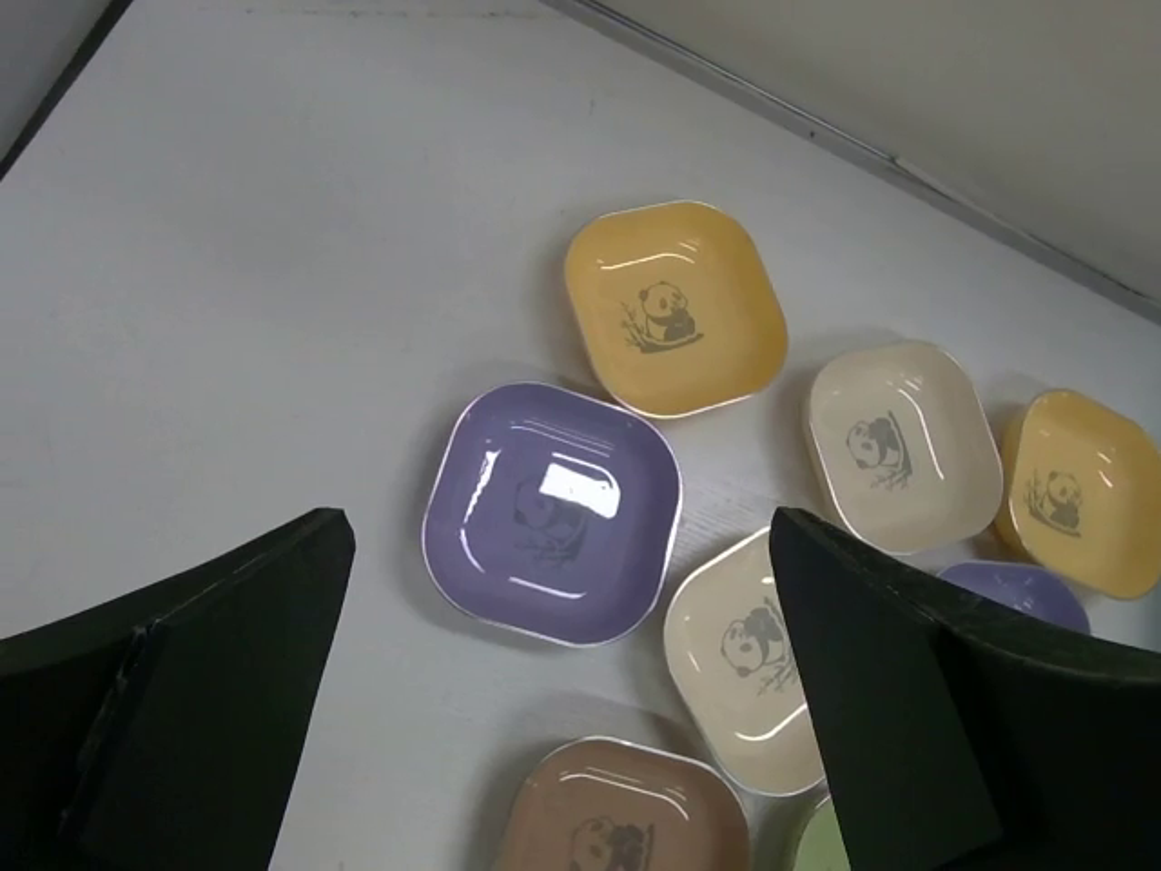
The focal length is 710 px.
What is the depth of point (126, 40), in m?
0.44
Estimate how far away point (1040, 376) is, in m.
0.57
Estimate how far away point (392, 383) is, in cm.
43.4
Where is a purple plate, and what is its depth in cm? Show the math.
Position in the image: (550, 525)
Endpoints: (438, 479), (671, 549)
Size in the image = sqrt((671 - 438)**2 + (549 - 479)**2) = 243 px
Physical size ~ 14.8 cm
Distance from the camera = focal length * physical size / size in the image = 710 * 14.8 / 243 = 43.2 cm
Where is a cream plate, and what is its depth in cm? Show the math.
Position in the image: (897, 425)
Endpoints: (870, 351), (936, 547)
Size in the image = sqrt((936 - 870)**2 + (547 - 351)**2) = 207 px
Physical size ~ 14.8 cm
Distance from the camera = focal length * physical size / size in the image = 710 * 14.8 / 207 = 50.8 cm
